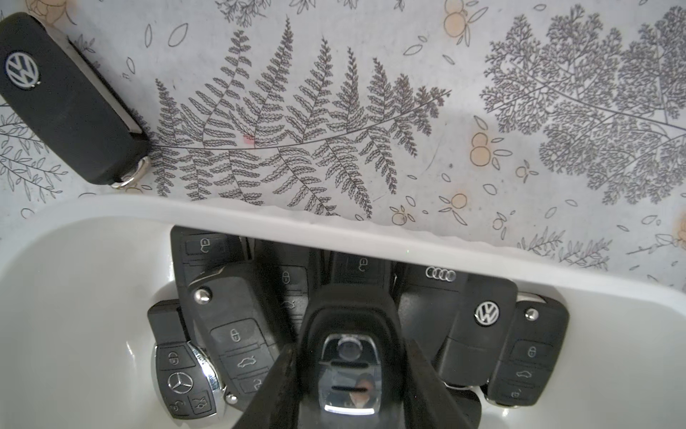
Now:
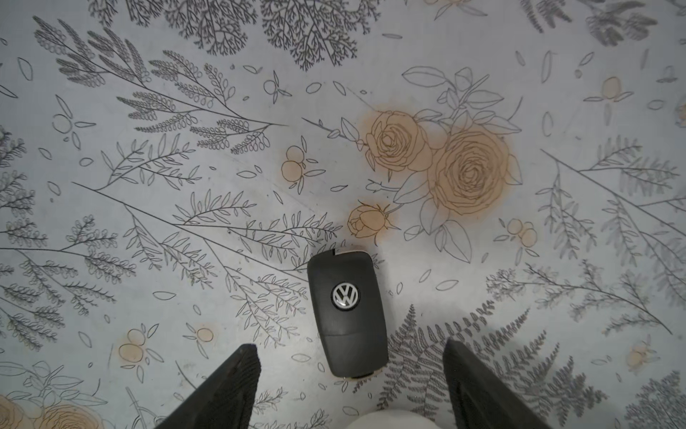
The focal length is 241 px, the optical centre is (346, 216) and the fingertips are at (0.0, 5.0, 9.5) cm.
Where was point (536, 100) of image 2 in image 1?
out of view
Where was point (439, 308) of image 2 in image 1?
[188, 70]
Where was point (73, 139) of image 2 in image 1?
out of view
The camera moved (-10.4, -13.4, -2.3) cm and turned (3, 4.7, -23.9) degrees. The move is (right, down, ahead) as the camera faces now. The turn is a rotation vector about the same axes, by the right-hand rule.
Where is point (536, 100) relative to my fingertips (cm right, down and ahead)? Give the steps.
In image 1: out of view, so can't triangulate
Depth ≈ 11.7 cm
Right of the camera ≈ 9.2 cm
Down from the camera ≈ -5.3 cm
From the fingertips = (right, down, depth) − fingertips = (9.2, -5.3, 11.7) − (0.0, 5.0, 9.5) = (9.2, -10.3, 2.2) cm
Between the fingers? no
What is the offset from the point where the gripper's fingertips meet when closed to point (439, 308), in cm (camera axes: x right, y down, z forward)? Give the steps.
In image 1: (188, 70)
Lens distortion: small
Corrected for the turn = (188, 70) rotated by (-3, -4.7, 23.9) degrees = (238, 25)
Disparity in y = 25 − 308 = -283 px
Pixels from centre = 25 − 216 = -191 px
Depth = (focal length × move down − pixels from centre × move ahead) / disparity = (241 × (-13.4) − (-191) × (-2.3)) / (-283) = (-3229.4 − 439.3) / (-283) = -3668.7 / (-283) = 13.0 cm
Right of the camera ≈ 5.0 cm
Down from the camera ≈ 4.7 cm
From the fingertips = (right, down, depth) − fingertips = (5.0, 4.7, 13.0) − (0.0, 5.0, 9.5) = (5.0, -0.3, 3.5) cm
Between the fingers? no
